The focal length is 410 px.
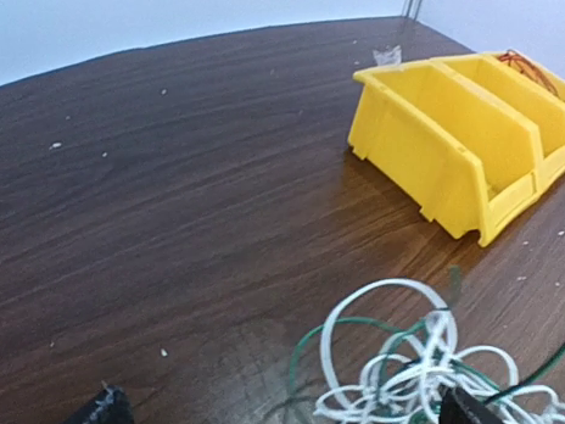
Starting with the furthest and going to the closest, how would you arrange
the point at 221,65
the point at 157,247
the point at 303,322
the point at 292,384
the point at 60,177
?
the point at 221,65 → the point at 60,177 → the point at 157,247 → the point at 303,322 → the point at 292,384

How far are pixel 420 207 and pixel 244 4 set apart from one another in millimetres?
447

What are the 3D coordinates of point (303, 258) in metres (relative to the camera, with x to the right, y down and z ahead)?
(0.015, 0.033, 0.292)

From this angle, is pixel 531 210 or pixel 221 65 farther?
pixel 221 65

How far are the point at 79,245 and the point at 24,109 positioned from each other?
0.225 m

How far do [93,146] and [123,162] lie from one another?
0.134ft

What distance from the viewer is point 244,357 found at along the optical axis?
9.18 inches

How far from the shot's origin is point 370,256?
301mm

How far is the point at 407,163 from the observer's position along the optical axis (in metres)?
0.340

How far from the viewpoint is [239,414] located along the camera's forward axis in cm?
20.7

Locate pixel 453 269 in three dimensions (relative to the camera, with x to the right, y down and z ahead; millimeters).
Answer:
(134, 46, 302)

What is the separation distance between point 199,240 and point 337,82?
306 mm

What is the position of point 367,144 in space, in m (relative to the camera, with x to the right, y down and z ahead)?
(0.078, -0.062, 0.369)

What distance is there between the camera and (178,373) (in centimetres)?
22.0

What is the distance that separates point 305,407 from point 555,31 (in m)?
0.767

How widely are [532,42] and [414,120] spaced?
0.565m

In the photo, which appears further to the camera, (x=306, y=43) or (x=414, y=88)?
(x=306, y=43)

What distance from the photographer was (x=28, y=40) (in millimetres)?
427

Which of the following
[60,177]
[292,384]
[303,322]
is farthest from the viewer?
[60,177]

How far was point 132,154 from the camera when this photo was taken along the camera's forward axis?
350 millimetres

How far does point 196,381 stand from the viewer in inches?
8.58

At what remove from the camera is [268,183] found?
1.133ft

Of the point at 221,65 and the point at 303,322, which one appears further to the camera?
the point at 221,65
